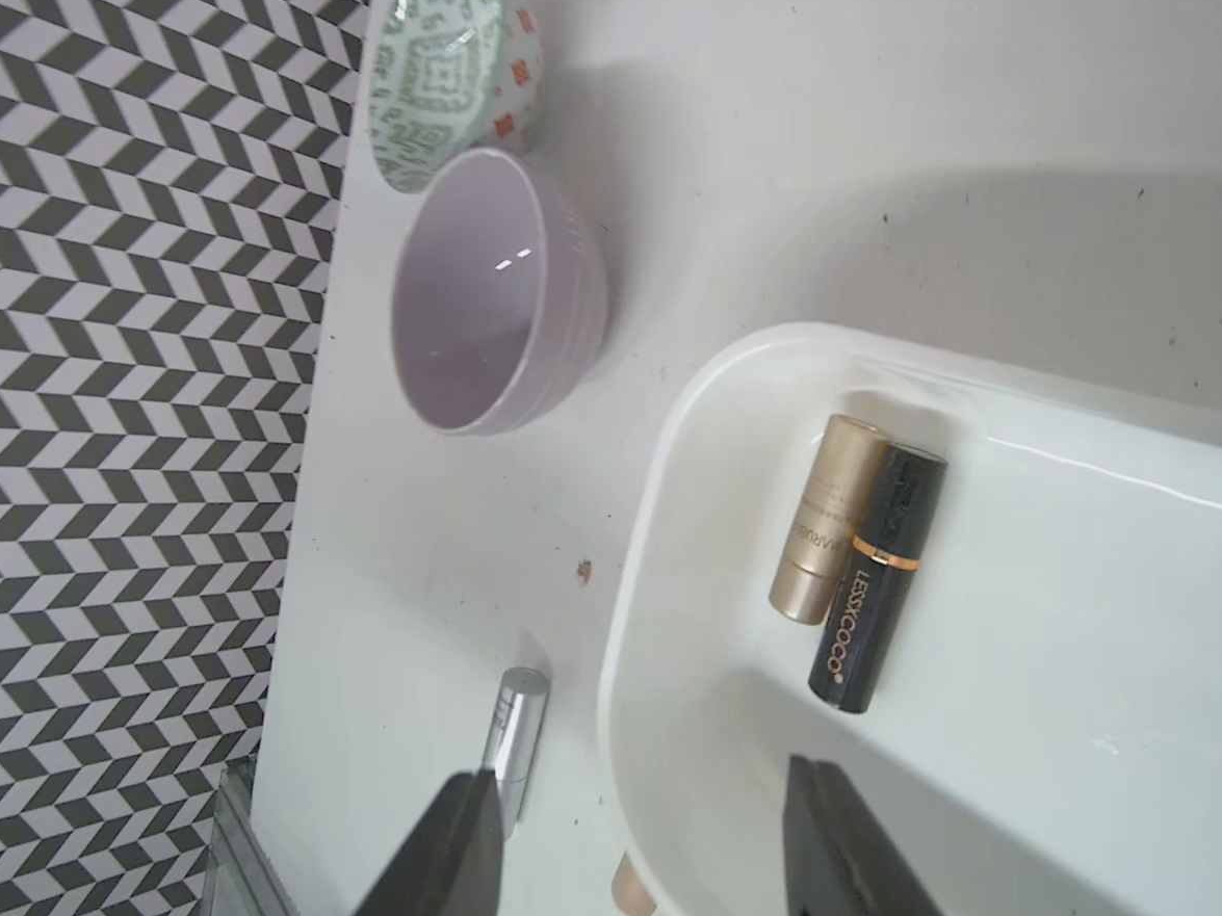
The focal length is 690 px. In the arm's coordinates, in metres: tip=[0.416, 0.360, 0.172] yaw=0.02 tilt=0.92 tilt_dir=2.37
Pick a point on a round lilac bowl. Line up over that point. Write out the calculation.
Round lilac bowl: pixel (499, 283)
Where the gripper would land: (961, 641)
Gap right in the picture ≈ -0.191 m
Gap up in the picture ≈ 0.135 m
Picture right, in the arm's axes = (cos(yaw), sin(yaw)) = (cos(0.02), sin(0.02)) = (1.000, 0.020)
Picture up, in the arm's axes = (-sin(yaw), cos(yaw)) = (-0.020, 1.000)
Move = gap right × picture right + gap up × picture up = -0.191 × (1.000, 0.020) + 0.135 × (-0.020, 1.000) = (-0.194, 0.131) m
Goal = tip + move = (0.416, 0.360) + (-0.194, 0.131) = (0.222, 0.491) m
Distance to move = √((-0.194)² + 0.131²) = 0.234 m
Lined up already (within 0.02 m)? 0.234 ≥ 0.02, so no
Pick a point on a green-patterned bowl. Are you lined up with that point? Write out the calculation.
Green-patterned bowl: pixel (458, 62)
Where the gripper would land: (961, 641)
Gap right in the picture ≈ -0.226 m
Gap up in the picture ≈ 0.256 m
Picture right, in the arm's axes = (cos(yaw), sin(yaw)) = (cos(0.02), sin(0.02)) = (1.000, 0.020)
Picture up, in the arm's axes = (-sin(yaw), cos(yaw)) = (-0.020, 1.000)
Move = gap right × picture right + gap up × picture up = -0.226 × (1.000, 0.020) + 0.256 × (-0.020, 1.000) = (-0.231, 0.251) m
Goal = tip + move = (0.416, 0.360) + (-0.231, 0.251) = (0.185, 0.611) m
Distance to move = √((-0.231)² + 0.251²) = 0.341 m
Lined up (within 0.02 m)? 0.341 ≥ 0.02, so no
